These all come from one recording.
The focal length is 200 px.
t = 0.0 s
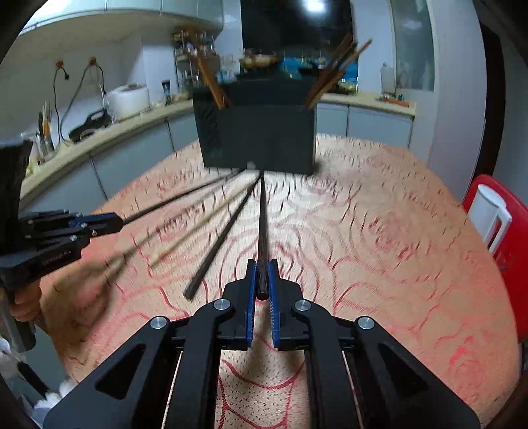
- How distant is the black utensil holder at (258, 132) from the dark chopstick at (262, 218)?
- 15.4 cm.
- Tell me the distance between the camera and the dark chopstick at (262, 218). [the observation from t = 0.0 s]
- 23.4 cm.
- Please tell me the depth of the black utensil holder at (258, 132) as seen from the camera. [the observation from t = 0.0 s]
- 30.5 cm.
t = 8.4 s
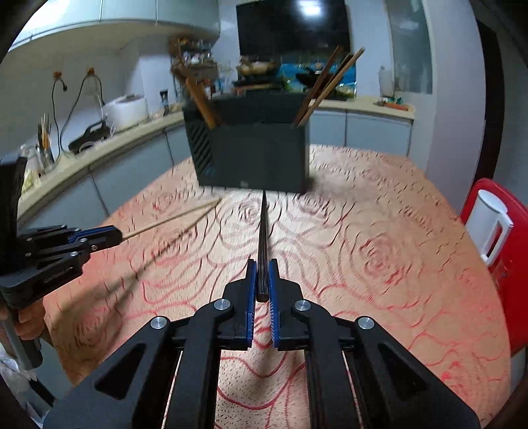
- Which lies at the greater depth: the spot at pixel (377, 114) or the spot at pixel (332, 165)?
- The spot at pixel (377, 114).
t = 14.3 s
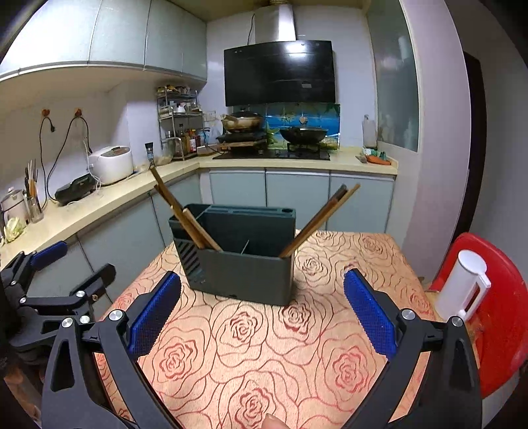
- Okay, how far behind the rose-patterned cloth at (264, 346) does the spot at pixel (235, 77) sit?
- 104.2 cm.
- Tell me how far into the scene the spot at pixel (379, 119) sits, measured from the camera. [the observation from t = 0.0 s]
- 87.5 cm.
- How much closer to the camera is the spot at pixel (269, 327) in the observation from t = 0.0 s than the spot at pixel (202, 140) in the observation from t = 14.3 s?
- 141.4 cm.
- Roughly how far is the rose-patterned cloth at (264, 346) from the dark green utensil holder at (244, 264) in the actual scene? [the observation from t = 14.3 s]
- 13.8 cm.
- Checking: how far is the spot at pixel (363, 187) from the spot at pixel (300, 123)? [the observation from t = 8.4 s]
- 16.7 cm.
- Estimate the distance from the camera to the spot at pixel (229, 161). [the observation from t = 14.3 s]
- 116.7 cm.
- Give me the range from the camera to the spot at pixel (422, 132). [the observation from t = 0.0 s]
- 69.3 cm.
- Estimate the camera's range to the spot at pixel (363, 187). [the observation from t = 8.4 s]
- 33.4 cm.
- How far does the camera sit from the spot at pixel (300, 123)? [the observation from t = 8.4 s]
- 26.4 cm.
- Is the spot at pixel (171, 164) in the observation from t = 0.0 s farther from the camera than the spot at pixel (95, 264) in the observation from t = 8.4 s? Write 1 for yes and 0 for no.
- 1
